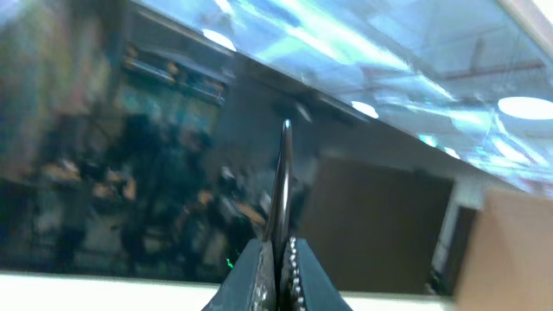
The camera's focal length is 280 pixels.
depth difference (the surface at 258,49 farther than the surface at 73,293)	13.4 centimeters
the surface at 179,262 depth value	52.2 centimeters
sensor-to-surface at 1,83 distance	39.4 centimeters
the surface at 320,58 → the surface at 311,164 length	22.9 centimeters
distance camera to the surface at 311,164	62.5 centimeters
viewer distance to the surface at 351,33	56.4 centimeters
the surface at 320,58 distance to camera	59.6 centimeters
